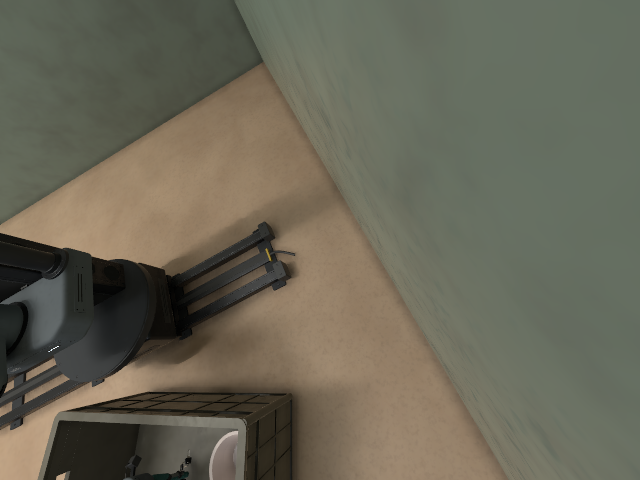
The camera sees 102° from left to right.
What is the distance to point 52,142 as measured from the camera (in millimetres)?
1491

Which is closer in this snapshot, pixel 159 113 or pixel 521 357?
pixel 521 357

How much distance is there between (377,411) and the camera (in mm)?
838

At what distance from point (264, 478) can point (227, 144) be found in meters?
1.428

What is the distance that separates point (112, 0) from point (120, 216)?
3.285ft

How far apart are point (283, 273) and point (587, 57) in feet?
3.247

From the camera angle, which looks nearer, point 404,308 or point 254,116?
point 404,308

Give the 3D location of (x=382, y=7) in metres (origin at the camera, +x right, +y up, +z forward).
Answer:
(0.036, 0.133, 0.149)

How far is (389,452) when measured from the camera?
31.30 inches

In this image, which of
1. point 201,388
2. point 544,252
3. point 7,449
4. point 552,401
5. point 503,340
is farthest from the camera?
point 7,449

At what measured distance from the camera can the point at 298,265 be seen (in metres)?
1.081

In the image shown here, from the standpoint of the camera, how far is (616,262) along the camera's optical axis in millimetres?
94

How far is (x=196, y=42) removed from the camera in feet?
4.526

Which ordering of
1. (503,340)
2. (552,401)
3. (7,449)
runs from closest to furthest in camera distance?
(552,401), (503,340), (7,449)

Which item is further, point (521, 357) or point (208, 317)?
point (208, 317)

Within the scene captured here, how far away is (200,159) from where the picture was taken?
145.4cm

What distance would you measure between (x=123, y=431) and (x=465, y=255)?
129.1cm

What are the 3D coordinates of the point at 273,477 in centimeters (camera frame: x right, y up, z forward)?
(-13.1, -66.8, 73.0)

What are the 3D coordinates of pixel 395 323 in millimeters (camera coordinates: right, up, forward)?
(265, -293, 910)

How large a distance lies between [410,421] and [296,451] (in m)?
0.389

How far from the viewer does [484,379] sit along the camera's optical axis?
37.8 centimetres

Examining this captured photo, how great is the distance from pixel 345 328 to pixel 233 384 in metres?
0.482

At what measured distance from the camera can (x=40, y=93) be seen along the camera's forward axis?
1294mm
